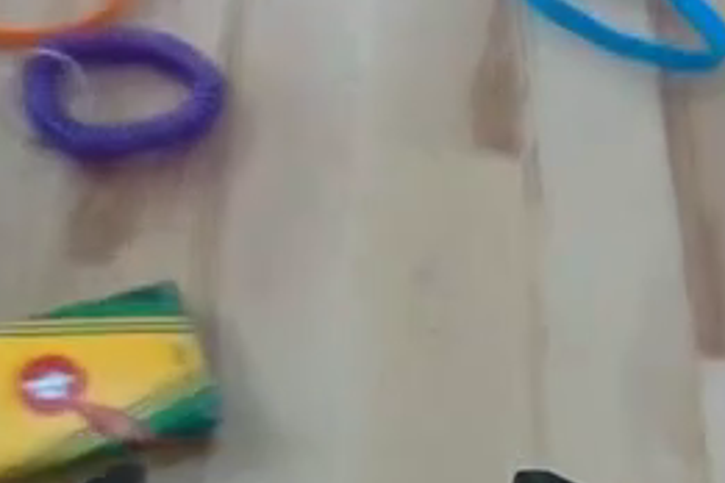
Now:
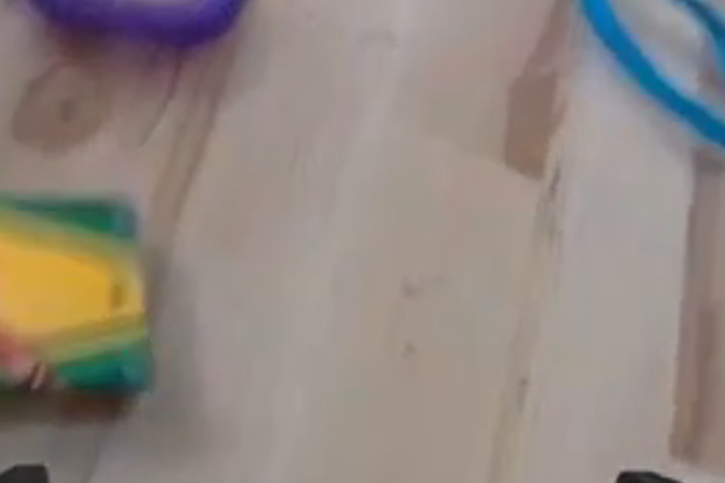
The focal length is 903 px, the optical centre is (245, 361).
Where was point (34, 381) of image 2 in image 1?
[135, 437]
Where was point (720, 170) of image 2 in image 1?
[687, 88]
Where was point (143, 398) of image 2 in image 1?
[220, 428]
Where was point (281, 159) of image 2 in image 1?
[287, 208]
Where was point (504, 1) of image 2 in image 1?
[447, 11]
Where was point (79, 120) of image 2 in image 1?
[119, 229]
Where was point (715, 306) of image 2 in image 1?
[710, 212]
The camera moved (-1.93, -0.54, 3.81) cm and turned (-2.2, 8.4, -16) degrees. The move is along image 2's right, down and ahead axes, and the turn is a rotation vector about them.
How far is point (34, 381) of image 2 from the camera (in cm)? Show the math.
Same point in image 1: (135, 437)
Lens distortion: small
With the camera's turn undone = (135, 437) rotated by (2.2, -8.4, 16) degrees = (-13, 351)
Shift in x = -13 − 34 = -47 px
Pixels from centre = -13 − 245 = -258 px
Depth = (focal length × move right − pixels from centre × move ahead) ÷ shift = (903 × (-1.93) − (-258) × 3.81) ÷ (-47) = (-1742.79 − (-982.98)) ÷ (-47) = -759.81 ÷ (-47) = 16.2 cm
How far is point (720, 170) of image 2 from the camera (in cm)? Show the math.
Same point in image 1: (687, 88)
Lens distortion: small
With the camera's turn undone = (687, 88) rotated by (2.2, -8.4, 16) degrees = (596, 177)
Shift in x = 596 − 720 = -124 px
Pixels from centre = 596 − 245 = 351 px
Depth = (focal length × move right − pixels from centre × move ahead) ÷ shift = (903 × (-1.93) − 351 × 3.81) ÷ (-124) = (-1742.79 − 1337.31) ÷ (-124) = -3080.1 ÷ (-124) = 24.8 cm
